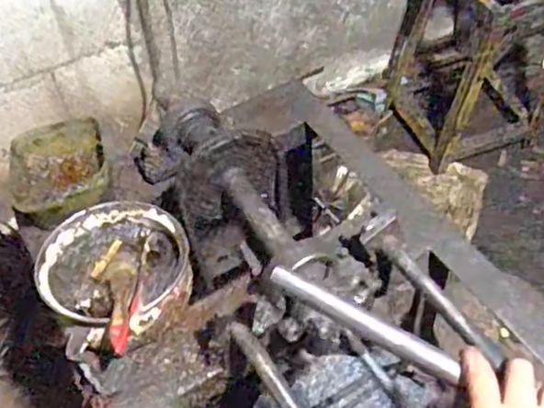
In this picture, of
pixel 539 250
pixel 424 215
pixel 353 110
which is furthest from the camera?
pixel 353 110

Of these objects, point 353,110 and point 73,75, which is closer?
point 73,75

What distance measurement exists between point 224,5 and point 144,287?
1.070m

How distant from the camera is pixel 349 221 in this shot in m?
0.847

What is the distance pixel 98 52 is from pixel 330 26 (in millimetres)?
689

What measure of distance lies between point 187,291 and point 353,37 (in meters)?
1.363

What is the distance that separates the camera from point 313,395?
3.114ft

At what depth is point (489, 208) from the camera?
1.863 meters

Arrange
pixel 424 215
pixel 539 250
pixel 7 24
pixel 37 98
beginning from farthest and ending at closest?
pixel 539 250 → pixel 37 98 → pixel 7 24 → pixel 424 215

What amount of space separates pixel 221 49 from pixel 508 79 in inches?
36.88

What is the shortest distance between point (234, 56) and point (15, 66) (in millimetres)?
574

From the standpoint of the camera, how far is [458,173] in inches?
73.67

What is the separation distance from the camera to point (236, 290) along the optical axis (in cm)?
80.5

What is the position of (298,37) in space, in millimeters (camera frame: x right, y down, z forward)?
(74, -473, 1814)

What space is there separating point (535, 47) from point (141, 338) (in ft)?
5.962

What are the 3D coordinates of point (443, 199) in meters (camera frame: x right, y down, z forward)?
(0.473, -0.011, 1.775)

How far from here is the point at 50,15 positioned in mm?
1407

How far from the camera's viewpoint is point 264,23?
1.724m

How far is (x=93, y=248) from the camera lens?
2.688ft

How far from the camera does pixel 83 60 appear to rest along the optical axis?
151.6 cm

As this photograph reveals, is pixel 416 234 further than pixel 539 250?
No

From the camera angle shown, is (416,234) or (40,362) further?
(40,362)

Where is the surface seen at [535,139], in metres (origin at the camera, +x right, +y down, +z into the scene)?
(0.753, -0.185, 1.842)
